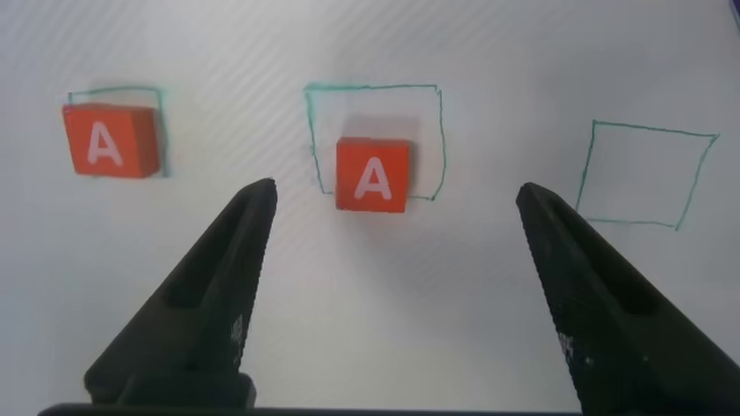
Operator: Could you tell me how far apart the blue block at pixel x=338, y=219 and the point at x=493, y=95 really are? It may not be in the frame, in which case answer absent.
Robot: absent
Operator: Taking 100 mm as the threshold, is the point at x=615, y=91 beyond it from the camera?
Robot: yes
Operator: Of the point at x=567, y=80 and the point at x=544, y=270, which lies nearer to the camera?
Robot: the point at x=544, y=270
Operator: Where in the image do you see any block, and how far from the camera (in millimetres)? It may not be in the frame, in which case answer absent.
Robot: x=372, y=173, 156 mm
